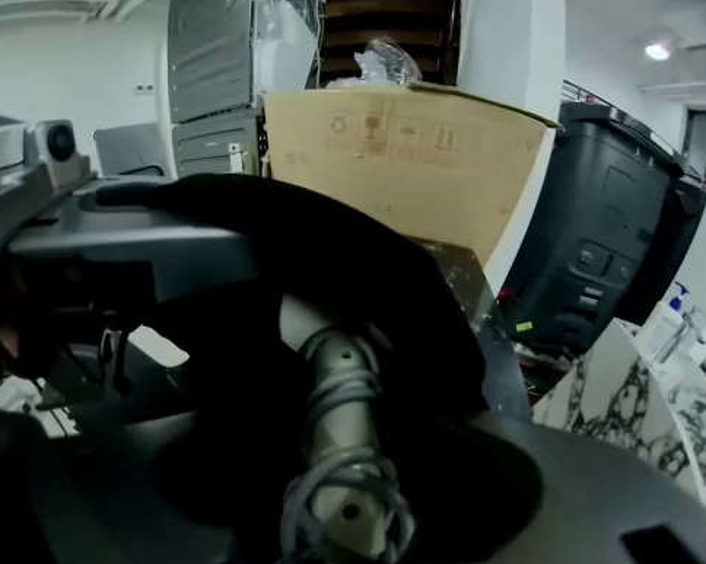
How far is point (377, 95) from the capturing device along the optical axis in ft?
0.983

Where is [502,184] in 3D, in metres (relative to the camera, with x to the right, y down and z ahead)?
(0.267, -0.174, 0.338)

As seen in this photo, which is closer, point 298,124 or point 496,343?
point 496,343

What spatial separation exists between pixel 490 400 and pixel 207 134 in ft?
3.594

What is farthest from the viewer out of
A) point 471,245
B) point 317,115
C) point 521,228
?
point 521,228

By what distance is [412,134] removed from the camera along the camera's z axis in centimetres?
32.7

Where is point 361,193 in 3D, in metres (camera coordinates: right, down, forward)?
(0.017, -0.177, 0.423)

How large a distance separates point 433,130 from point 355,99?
0.140 meters

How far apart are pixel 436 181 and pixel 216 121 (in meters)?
0.832

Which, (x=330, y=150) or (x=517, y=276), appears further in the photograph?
(x=517, y=276)

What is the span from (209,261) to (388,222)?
1.363ft

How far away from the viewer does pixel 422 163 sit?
35.4 centimetres

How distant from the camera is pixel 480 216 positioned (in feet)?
1.274

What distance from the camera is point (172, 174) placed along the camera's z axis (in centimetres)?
178.8

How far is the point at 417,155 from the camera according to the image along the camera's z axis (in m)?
0.347

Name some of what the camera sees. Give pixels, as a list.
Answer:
- bag (302, 233)

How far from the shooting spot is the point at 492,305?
0.873 ft

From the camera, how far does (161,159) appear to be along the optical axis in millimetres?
1601
